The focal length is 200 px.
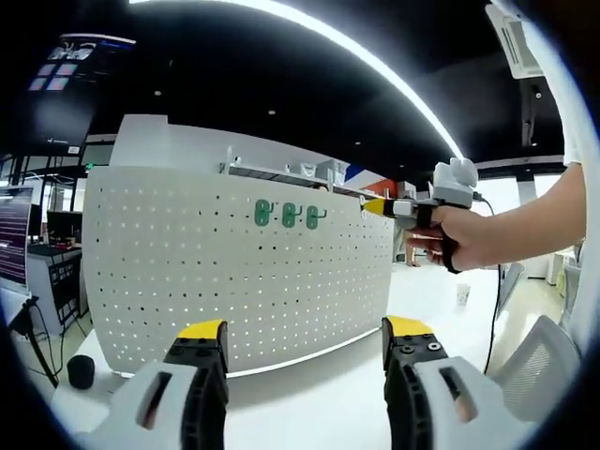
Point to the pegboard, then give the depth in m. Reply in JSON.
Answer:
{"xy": [234, 281], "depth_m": 0.301}

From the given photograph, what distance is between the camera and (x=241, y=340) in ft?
0.990

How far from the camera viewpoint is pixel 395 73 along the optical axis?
133.8 centimetres

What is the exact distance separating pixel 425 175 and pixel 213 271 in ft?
18.352

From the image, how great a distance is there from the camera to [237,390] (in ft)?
0.811

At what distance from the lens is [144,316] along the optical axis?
0.703ft

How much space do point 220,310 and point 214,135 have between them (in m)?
2.922

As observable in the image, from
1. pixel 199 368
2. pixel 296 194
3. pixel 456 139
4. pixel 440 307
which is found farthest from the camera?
pixel 456 139

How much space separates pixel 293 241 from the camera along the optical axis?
1.179 ft

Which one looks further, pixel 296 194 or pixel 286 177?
pixel 286 177

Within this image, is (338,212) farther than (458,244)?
Yes

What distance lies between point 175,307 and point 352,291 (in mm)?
377

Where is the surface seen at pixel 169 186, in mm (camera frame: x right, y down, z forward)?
(-199, -64, 243)

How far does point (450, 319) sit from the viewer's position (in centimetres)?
49.7

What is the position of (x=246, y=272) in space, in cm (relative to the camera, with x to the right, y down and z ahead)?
(-9.3, 7.1, 31.1)

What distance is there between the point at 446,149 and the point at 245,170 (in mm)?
3952

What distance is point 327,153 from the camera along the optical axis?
138.20 inches

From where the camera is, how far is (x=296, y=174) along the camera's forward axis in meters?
2.675
